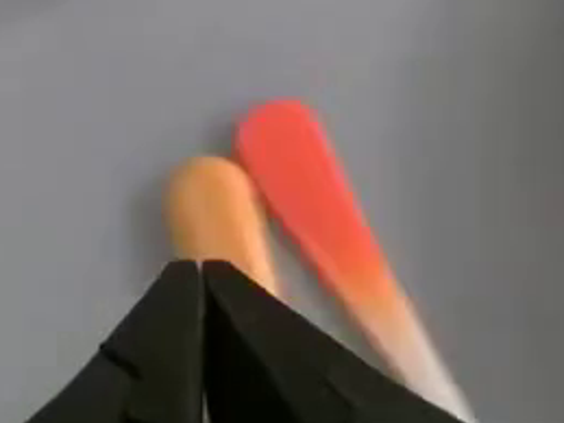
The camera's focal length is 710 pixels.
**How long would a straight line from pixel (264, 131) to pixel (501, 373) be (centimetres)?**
7.1 centimetres

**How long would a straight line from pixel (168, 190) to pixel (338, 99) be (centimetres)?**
4.7 centimetres

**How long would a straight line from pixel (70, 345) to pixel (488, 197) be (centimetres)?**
9.9 centimetres

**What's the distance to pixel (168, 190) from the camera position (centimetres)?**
15.6 centimetres

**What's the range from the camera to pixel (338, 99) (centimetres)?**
17.1 centimetres

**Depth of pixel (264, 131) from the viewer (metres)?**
0.161 metres

